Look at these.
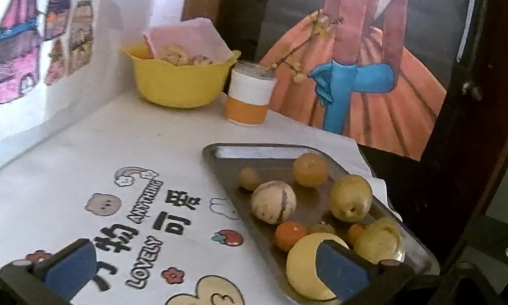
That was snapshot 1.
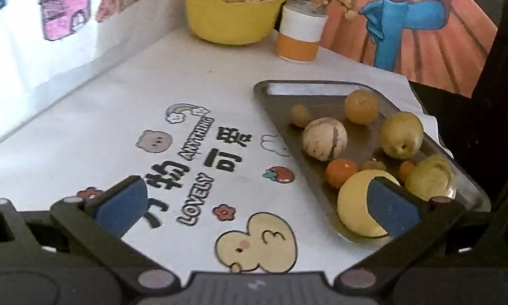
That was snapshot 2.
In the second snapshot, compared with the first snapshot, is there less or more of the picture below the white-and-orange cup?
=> more
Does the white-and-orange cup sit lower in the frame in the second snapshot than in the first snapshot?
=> no
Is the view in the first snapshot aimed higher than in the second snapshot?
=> yes
